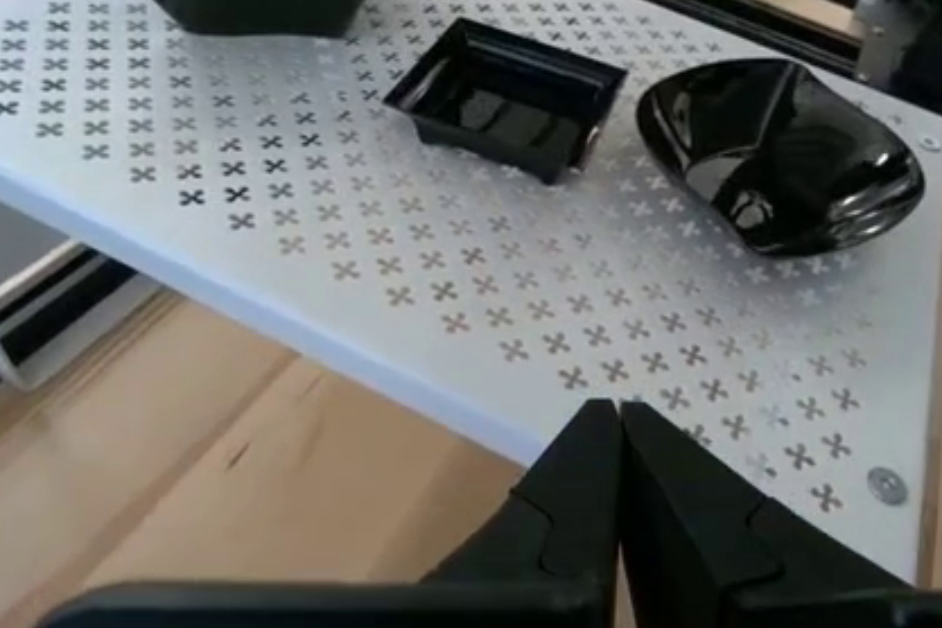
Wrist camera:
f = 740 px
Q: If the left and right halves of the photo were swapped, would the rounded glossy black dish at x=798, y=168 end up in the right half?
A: No
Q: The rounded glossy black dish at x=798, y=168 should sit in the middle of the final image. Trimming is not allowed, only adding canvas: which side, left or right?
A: Right
